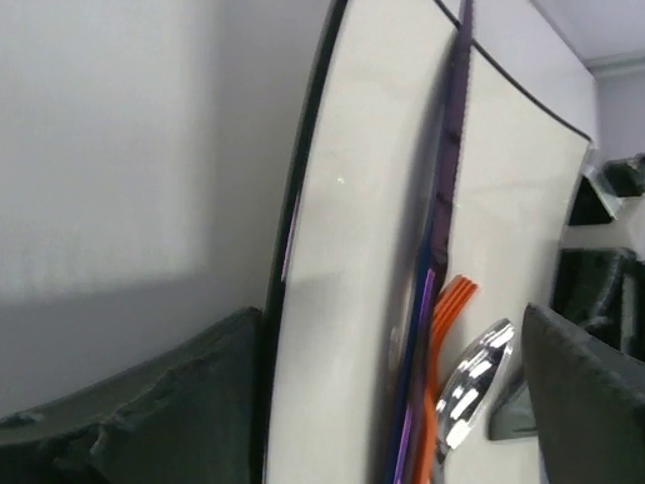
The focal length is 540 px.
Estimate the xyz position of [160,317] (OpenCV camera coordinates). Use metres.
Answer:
(-0.043, 0.020, 0.152)

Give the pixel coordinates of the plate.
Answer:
(361, 195)

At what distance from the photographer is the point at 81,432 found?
0.069 m

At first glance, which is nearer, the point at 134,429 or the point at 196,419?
the point at 134,429

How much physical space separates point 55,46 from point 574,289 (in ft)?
0.901

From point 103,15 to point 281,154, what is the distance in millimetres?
73

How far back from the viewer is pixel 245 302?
0.179 m

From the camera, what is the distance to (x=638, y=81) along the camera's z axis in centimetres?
78.4

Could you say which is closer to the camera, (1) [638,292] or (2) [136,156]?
(2) [136,156]

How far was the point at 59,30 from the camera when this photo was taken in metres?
0.142

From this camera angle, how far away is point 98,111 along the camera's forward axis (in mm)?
147

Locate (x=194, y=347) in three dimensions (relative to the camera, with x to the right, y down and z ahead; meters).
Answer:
(-0.026, 0.022, 0.116)

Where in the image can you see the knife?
[449, 158]

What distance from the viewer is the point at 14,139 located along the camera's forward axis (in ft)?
0.425

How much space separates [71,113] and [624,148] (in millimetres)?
860

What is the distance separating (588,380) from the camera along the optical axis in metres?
0.089

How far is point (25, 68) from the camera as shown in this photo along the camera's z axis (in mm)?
134

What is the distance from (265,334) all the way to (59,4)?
0.098 m

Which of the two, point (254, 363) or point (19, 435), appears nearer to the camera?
point (19, 435)
